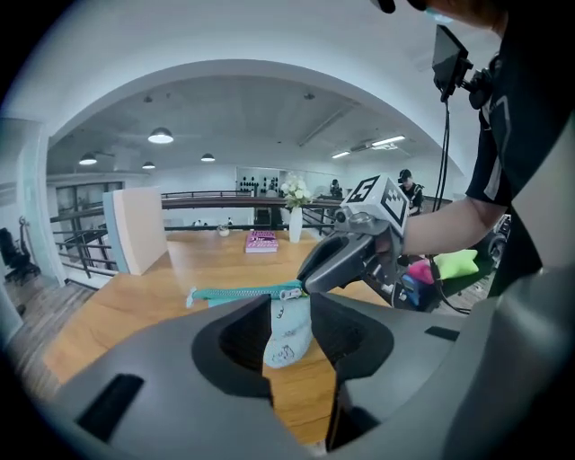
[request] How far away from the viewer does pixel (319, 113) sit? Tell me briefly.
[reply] Pixel (319, 113) appears at a camera distance of 125.7 inches.
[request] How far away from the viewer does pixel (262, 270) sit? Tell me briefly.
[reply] Pixel (262, 270) appears at a camera distance of 20.1 inches.
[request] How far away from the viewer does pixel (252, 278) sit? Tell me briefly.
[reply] Pixel (252, 278) appears at a camera distance of 18.3 inches.
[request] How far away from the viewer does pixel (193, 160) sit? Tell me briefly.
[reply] Pixel (193, 160) appears at a camera distance of 182.6 inches.
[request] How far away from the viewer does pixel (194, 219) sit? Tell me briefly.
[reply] Pixel (194, 219) appears at a camera distance of 210.3 inches.
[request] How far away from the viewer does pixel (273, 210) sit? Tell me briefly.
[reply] Pixel (273, 210) appears at a camera distance of 43.0 inches.
